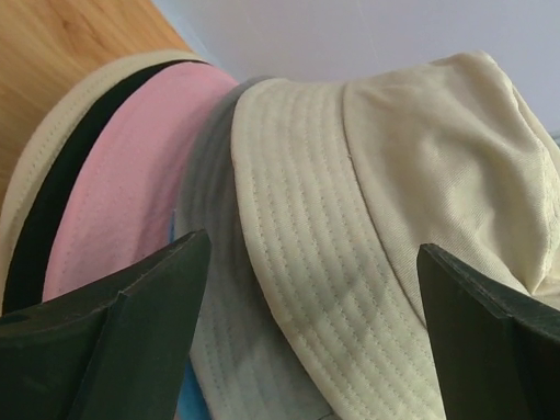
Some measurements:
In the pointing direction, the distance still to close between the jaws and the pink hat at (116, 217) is 3 cm.
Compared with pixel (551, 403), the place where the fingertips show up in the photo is higher.
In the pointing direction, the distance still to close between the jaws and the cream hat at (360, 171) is 4 cm.
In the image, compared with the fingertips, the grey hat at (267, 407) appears lower.
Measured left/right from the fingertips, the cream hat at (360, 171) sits 2 cm to the right.
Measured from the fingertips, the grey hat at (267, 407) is 8 cm away.
